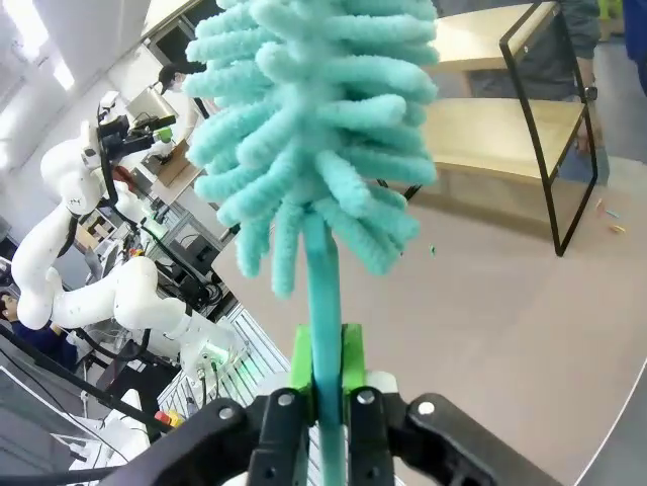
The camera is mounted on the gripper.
1. Can you tell how much farther the camera is from pixel [271, 355] than from pixel [543, 389]? Reply in plain English.
Pixel [271, 355] sits 58.0 cm further back.
2. Of pixel [398, 280] and pixel [595, 321], which sits deeper in the scene? Reply in plain English.
That would be pixel [398, 280].
3. Which is nearer to us in this shot, pixel [607, 369] or pixel [263, 112]? Reply in plain English.
Pretty sure it's pixel [263, 112].
